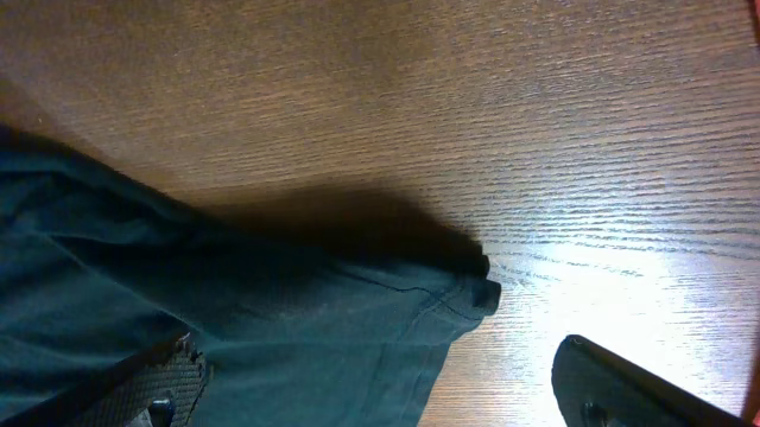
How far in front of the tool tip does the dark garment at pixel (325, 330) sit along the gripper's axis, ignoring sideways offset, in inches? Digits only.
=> 3.3
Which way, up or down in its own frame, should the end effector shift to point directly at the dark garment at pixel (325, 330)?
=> down
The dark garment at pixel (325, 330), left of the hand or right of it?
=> left
